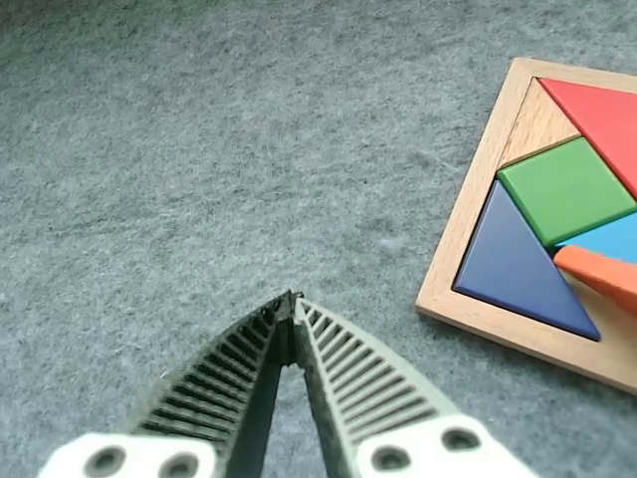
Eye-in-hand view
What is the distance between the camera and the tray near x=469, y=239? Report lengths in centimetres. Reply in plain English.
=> Looking through the camera, the tray near x=469, y=239 is about 16.7 cm away.
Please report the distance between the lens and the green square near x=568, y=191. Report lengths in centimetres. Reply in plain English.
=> The camera is separated from the green square near x=568, y=191 by 16.4 cm.
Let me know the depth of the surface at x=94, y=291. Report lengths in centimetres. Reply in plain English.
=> The estimated depth of the surface at x=94, y=291 from the camera is 20.6 cm.
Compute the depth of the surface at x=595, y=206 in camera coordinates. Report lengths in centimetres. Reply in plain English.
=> The surface at x=595, y=206 lies at roughly 15.9 cm from the camera.
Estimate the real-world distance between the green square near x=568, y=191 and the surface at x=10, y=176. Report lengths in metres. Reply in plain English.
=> The distance from the green square near x=568, y=191 to the surface at x=10, y=176 is 0.278 m.
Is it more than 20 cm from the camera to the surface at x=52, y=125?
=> yes
